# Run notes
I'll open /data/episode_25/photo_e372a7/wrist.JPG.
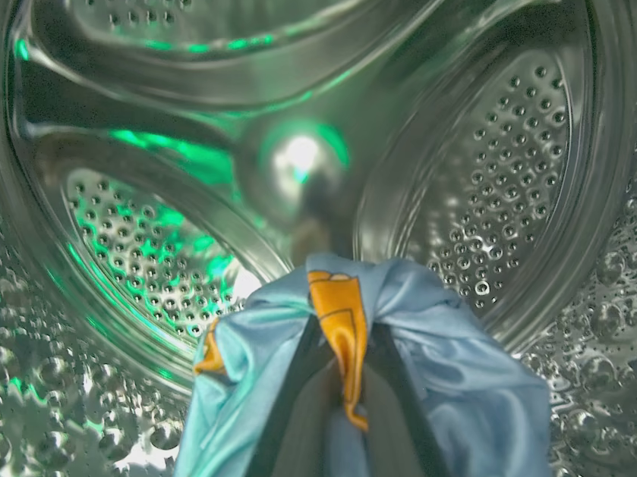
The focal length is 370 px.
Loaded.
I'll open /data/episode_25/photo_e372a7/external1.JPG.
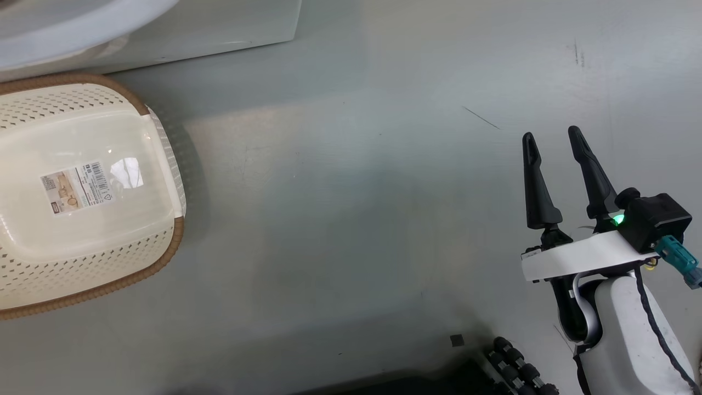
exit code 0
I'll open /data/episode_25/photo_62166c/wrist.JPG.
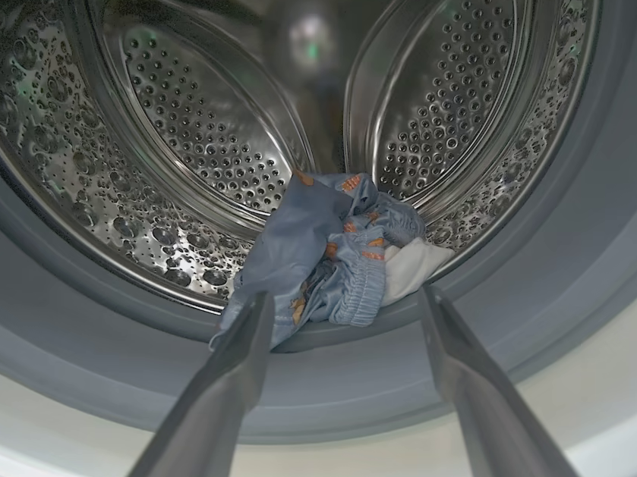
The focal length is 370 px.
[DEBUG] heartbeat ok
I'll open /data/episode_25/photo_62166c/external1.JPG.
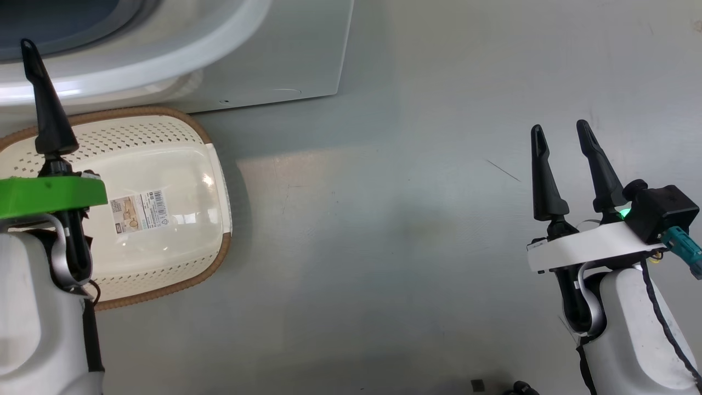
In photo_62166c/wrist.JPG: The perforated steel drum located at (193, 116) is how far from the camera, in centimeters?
About 49.9 centimetres.
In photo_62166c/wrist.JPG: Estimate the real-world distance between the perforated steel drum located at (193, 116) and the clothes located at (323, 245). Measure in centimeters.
Approximately 34.8 centimetres.
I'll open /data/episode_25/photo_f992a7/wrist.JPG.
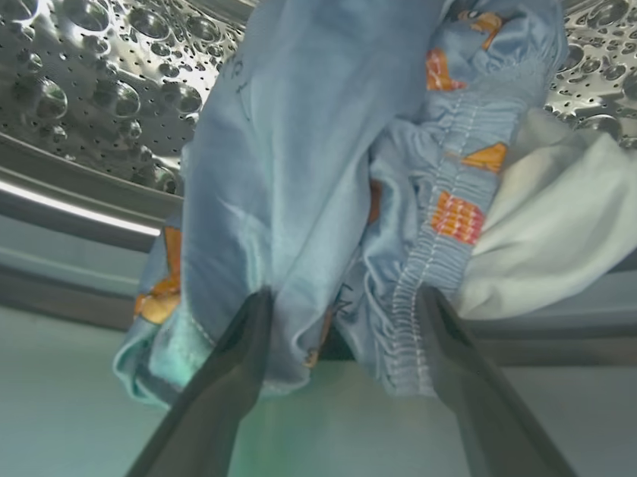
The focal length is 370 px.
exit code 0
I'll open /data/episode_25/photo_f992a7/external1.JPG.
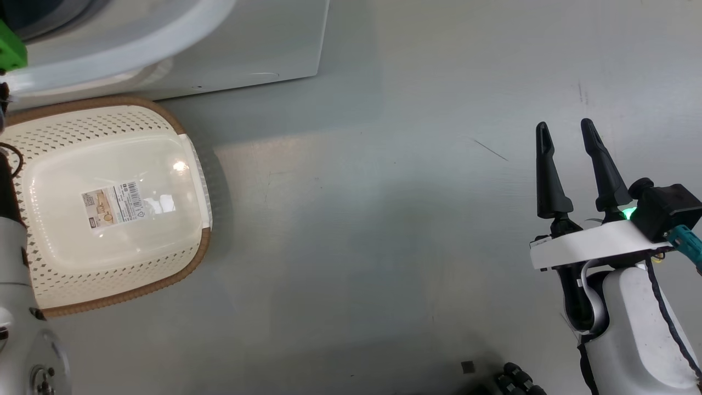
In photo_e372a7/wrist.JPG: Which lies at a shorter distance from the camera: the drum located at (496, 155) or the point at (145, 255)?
The drum located at (496, 155) is nearer the lens.
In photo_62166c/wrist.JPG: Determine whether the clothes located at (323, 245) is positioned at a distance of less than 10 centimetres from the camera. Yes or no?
no
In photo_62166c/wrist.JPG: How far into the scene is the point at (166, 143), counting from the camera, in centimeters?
It's about 51.9 centimetres away.
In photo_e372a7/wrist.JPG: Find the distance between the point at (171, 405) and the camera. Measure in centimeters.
I'd estimate 37.0 centimetres.
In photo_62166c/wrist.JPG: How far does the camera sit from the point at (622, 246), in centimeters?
Roughly 12.8 centimetres from the viewpoint.
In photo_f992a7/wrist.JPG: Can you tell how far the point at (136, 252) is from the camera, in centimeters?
Looks like 12.5 centimetres.
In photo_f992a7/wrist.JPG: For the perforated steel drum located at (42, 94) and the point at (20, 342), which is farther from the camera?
The perforated steel drum located at (42, 94) is further.
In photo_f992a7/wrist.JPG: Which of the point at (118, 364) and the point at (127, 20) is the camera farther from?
The more distant is the point at (127, 20).
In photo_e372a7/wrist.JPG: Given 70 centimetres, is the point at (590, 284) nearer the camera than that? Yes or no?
yes
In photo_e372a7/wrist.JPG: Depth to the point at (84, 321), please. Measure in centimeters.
37.4 centimetres from the camera.
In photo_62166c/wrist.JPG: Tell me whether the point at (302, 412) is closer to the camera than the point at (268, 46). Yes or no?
yes
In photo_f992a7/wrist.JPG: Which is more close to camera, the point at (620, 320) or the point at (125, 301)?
The closer one is the point at (620, 320).
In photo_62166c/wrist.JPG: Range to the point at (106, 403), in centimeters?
18.8 centimetres.
